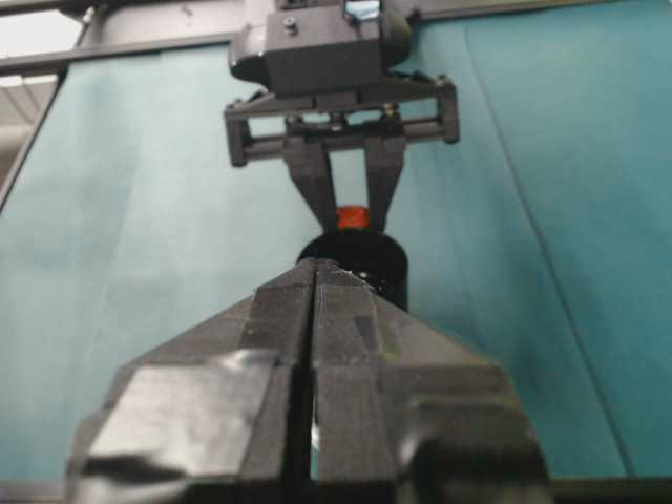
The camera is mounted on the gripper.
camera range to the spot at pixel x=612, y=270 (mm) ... 481
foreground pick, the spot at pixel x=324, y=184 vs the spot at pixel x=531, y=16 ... spot at pixel x=324, y=184
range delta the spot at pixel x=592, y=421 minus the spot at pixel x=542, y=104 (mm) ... -253
